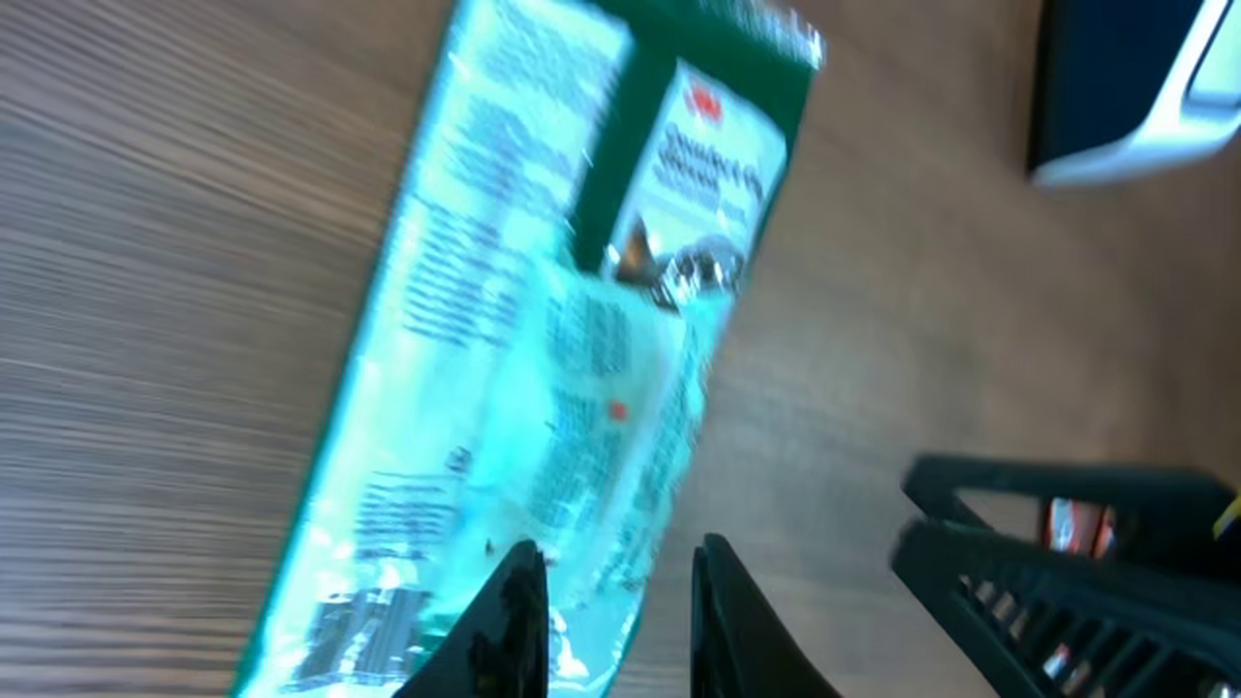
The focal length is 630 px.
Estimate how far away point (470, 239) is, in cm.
19.0
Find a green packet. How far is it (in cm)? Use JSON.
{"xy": [596, 167], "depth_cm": 20.8}
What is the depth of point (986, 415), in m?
0.35
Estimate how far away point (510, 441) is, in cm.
20.7
